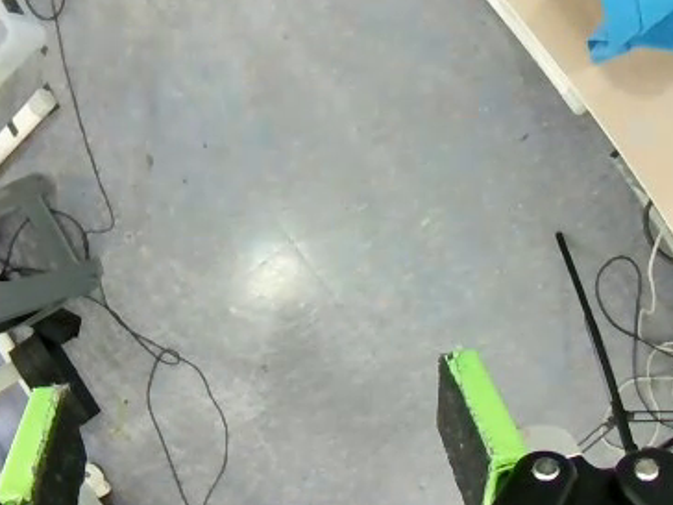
Operator: Need depth of the spot at (342, 455) from the camera. Answer in meters.
Robot: 1.6
Operator: What's the distance between the spot at (246, 417) and the spot at (220, 0) in meters?
Robot: 1.0
Operator: the depth at the spot at (220, 0) in meters?
Robot: 1.4
Operator: how far apart the spot at (350, 160) and the spot at (520, 309)
Answer in meters.
Robot: 0.5
Operator: Estimate the distance between the camera and the spot at (246, 417). Answer in meters.
Robot: 1.6
Operator: How far does the camera sit from the spot at (350, 160) in meters?
Robot: 1.4
Operator: does the spot at (520, 309) exceed 0.9 m in distance from the camera
Yes or no?
Robot: Yes.
